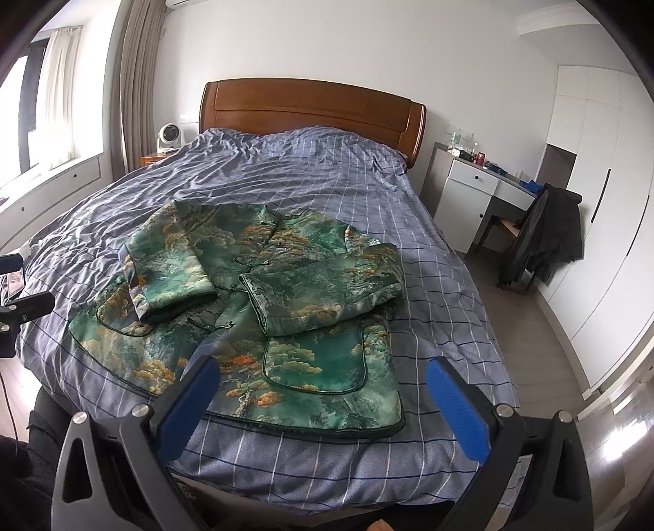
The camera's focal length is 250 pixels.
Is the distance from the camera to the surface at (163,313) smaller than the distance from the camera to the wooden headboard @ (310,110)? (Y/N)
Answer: Y
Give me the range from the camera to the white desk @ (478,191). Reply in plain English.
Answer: The white desk @ (478,191) appears at a camera distance of 1.50 m.
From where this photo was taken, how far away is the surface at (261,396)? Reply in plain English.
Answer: The distance between the lens and the surface at (261,396) is 0.28 m.
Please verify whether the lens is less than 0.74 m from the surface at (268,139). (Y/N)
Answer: N
